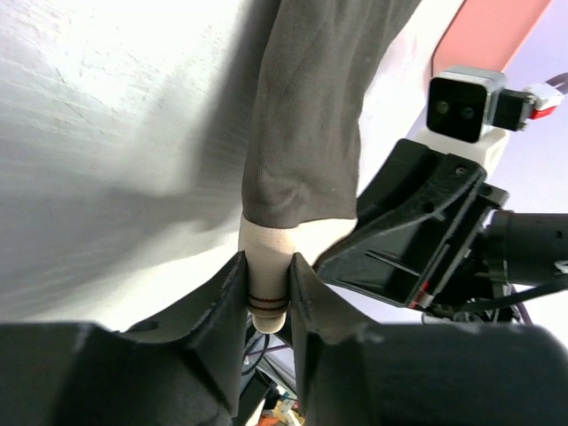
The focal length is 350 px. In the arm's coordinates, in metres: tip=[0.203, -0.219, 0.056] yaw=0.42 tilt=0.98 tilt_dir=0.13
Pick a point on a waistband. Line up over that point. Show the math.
Waistband: pixel (266, 262)
Spot straight below the gripper: (195, 205)
Error right in the picture ≈ -0.007 m (measured in the arm's xy plane; from this camera angle, the point appears right of the landing spot)
Error up in the picture ≈ 0.017 m (measured in the arm's xy plane; from this camera angle, the point appears below the landing spot)
Picture right, in the arm's axes = (cos(yaw), sin(yaw)) = (cos(0.42), sin(0.42)) = (0.913, 0.408)
Picture up, in the arm's axes = (-sin(yaw), cos(yaw)) = (-0.408, 0.913)
Move = error right · picture right + error up · picture up = -0.007 · (0.913, 0.408) + 0.017 · (-0.408, 0.913) = (-0.013, 0.013) m
New position = tip + move = (0.203, -0.219) + (-0.013, 0.013) = (0.190, -0.206) m
Length of the move = √((-0.013)² + 0.013²) = 0.018 m
Lined up before the move (within 0.02 m)? 0.018 < 0.02, so yes
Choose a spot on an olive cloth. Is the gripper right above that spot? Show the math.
Olive cloth: pixel (302, 133)
Spot straight below the gripper: (195, 205)
Error right in the picture ≈ 0.033 m
Error up in the picture ≈ 0.042 m
Picture right, in the arm's axes = (cos(yaw), sin(yaw)) = (cos(0.42), sin(0.42)) = (0.913, 0.408)
Picture up, in the arm's axes = (-sin(yaw), cos(yaw)) = (-0.408, 0.913)
Move = error right · picture right + error up · picture up = 0.033 · (0.913, 0.408) + 0.042 · (-0.408, 0.913) = (0.013, 0.052) m
New position = tip + move = (0.203, -0.219) + (0.013, 0.052) = (0.216, -0.167) m
Length of the move = √(0.013² + 0.052²) = 0.054 m
Lined up (within 0.02 m)? 0.054 ≥ 0.02, so no
